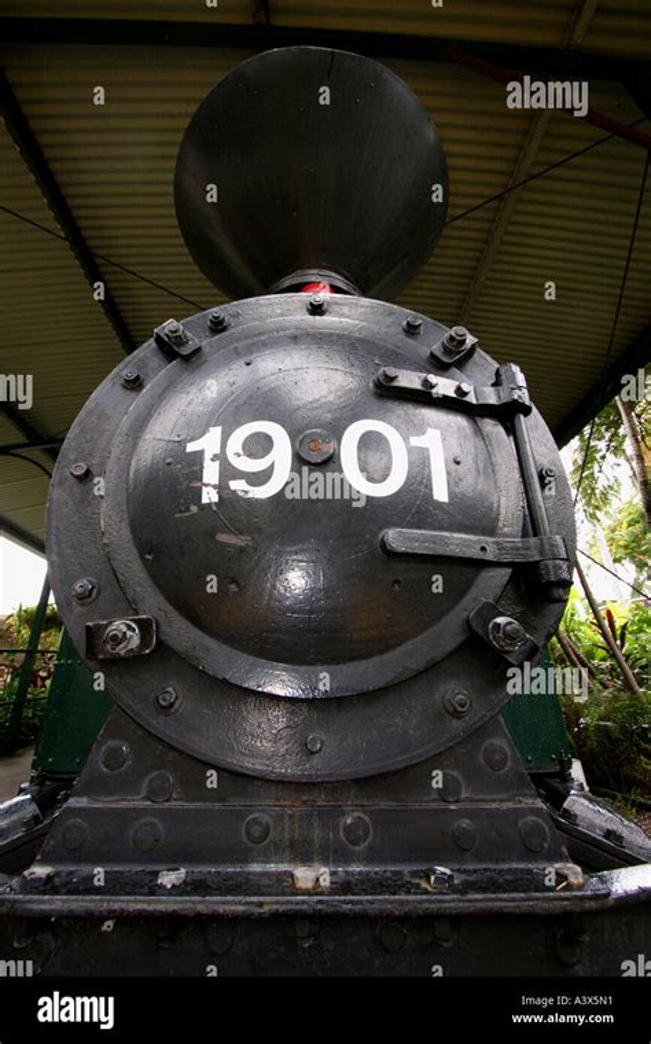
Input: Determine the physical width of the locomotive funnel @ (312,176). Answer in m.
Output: about 0.63 meters
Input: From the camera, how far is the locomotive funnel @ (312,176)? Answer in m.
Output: about 1.87 meters
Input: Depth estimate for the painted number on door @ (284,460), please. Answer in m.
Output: about 1.32 meters
